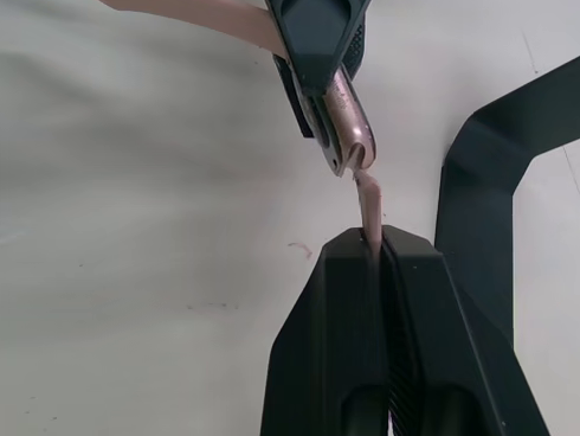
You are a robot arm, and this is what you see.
The camera's distance to the spot at pixel (421, 204) is greater than its distance to the spot at pixel (481, 333) by 161 mm.
The distance from the camera to the spot at pixel (449, 91) is 257 mm.
The spot at pixel (354, 161) sits 93 mm from the camera.
The camera depth at the spot at pixel (348, 119) is 92 mm.
Relative to the camera, the spot at pixel (33, 71) sits at a depth of 154 mm.
The z-distance from the camera to the spot at pixel (117, 295) is 148 mm.
Measured in 3D, the distance from the spot at pixel (421, 204) to the spot at pixel (449, 91) is 76 mm.
